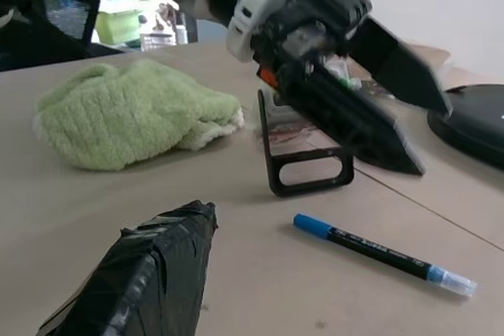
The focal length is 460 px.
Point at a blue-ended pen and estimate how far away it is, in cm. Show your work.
Location: (414, 267)
Endpoints: (294, 218), (474, 290)
Apparent span = √((474 - 294)² + (290 - 218)²) = 194 px
Actual span ≈ 13.0 cm
Depth = focal length · actual span / apparent span = 460 · 13.0 / 194 = 30.8 cm
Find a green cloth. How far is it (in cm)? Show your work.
Location: (112, 117)
Endpoints: (39, 134), (211, 90)
Apparent span = √((211 - 39)² + (134 - 90)²) = 178 px
Actual span ≈ 15.7 cm
Depth = focal length · actual span / apparent span = 460 · 15.7 / 178 = 40.6 cm
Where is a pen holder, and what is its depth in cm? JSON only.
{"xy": [292, 140], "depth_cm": 38.1}
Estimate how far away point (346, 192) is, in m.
0.371
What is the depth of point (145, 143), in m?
0.395
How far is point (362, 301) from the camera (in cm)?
26.9
